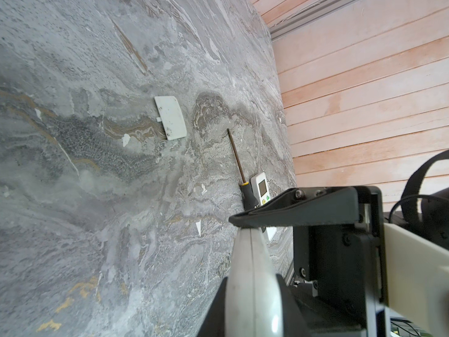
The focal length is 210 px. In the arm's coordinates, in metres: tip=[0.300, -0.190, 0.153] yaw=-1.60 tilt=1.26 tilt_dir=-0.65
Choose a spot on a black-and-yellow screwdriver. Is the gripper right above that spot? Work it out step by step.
Black-and-yellow screwdriver: at (249, 199)
Where the gripper would land: (87, 282)
Gap right in the image ≈ 0.227 m
Gap up in the image ≈ 0.117 m
Image right, in the arm's axes = (cos(yaw), sin(yaw)) = (cos(-1.60), sin(-1.60)) = (-0.029, -1.000)
Image up, in the arm's axes = (-sin(yaw), cos(yaw)) = (1.000, -0.029)
Move = gap right · image right + gap up · image up = 0.227 · (-0.029, -1.000) + 0.117 · (1.000, -0.029) = (0.110, -0.230) m
New position = tip + move = (0.300, -0.190) + (0.110, -0.230) = (0.410, -0.420) m
Distance to move = √(0.110² + (-0.230)²) = 0.255 m
Lined up (within 0.02 m)? 0.255 ≥ 0.02, so no
